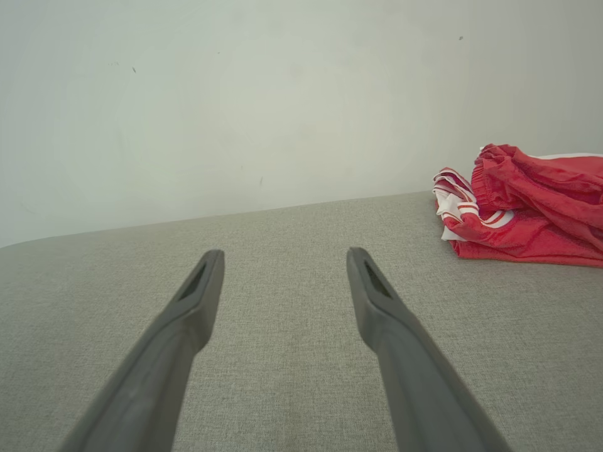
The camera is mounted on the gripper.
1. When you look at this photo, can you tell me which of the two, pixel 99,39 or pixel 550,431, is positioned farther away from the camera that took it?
Pixel 99,39
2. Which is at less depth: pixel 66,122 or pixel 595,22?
Pixel 595,22
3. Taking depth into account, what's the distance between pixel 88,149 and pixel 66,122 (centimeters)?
About 6.3 cm
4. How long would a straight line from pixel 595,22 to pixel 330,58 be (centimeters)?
About 43.7 cm
